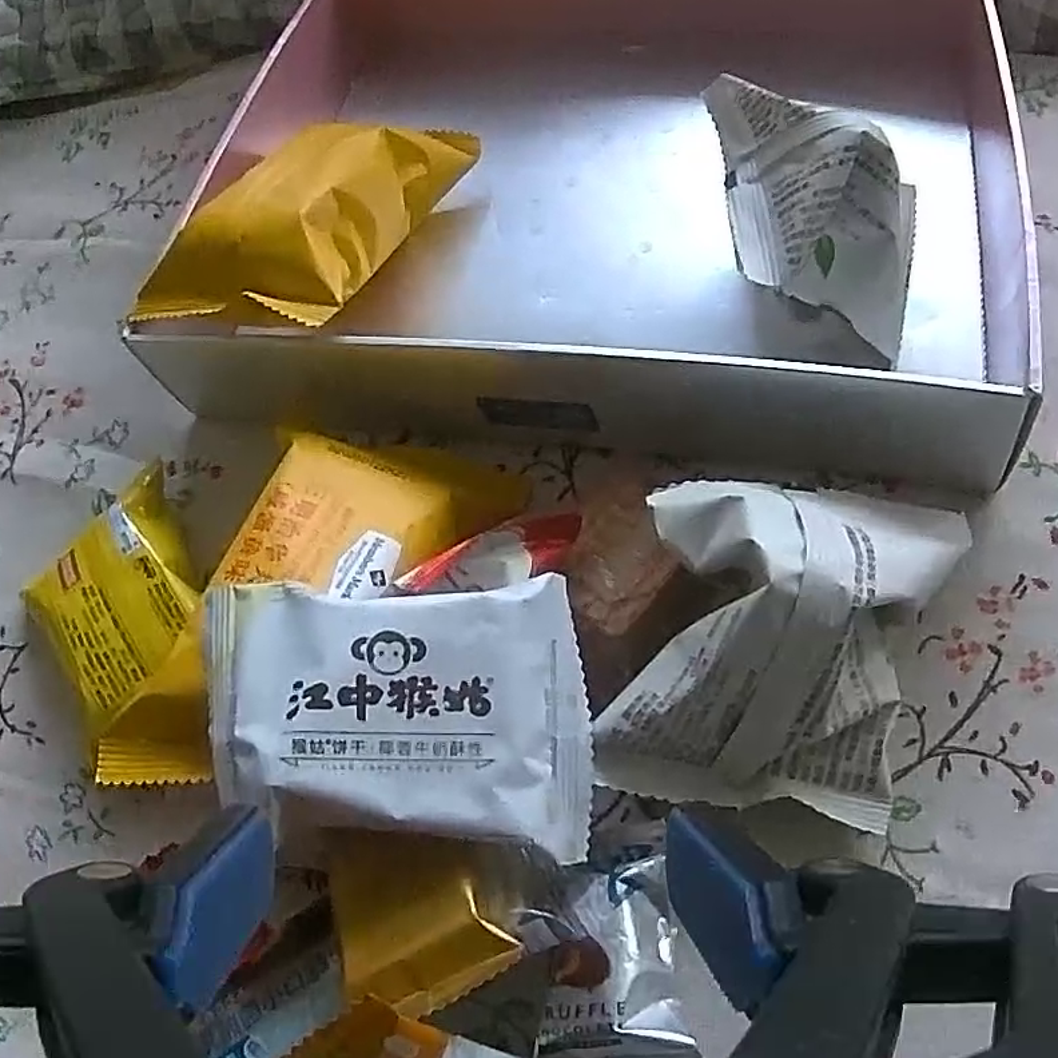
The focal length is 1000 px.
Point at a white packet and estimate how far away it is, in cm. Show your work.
Position in the image: (404, 712)
Opposite edges: (210, 730), (589, 718)
Span in the image = √((589 - 210)² + (730 - 718)²) = 379 px
Actual span ≈ 8.2 cm
Depth = focal length × actual span / span in the image = 1000 × 8.2 / 379 = 21.6 cm
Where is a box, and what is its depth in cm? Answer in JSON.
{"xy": [575, 297], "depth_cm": 29.5}
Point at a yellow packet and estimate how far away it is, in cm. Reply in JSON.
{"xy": [329, 206], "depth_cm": 27.0}
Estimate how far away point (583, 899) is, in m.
0.21
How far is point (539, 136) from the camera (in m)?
0.33
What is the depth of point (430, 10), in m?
0.35
